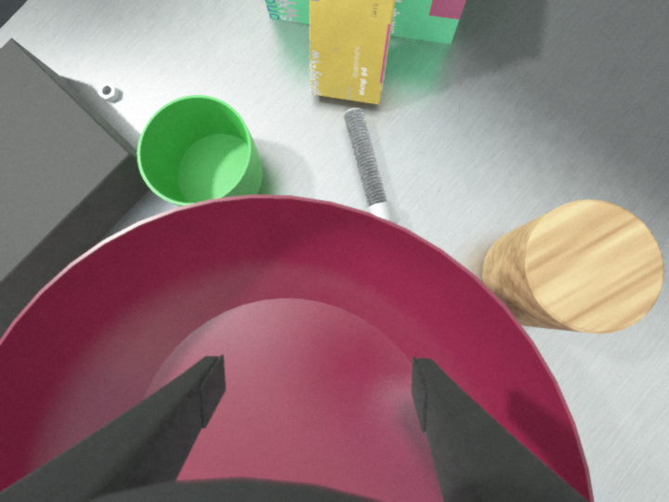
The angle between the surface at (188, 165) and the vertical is 90°.
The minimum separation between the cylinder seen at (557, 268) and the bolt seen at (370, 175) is 53 mm.
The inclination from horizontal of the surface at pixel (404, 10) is 90°.
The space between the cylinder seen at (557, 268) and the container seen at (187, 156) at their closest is 135 mm.
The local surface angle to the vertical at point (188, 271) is 37°.
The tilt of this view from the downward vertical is 8°.
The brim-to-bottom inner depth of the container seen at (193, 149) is 40 mm.
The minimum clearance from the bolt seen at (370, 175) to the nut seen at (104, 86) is 144 mm.
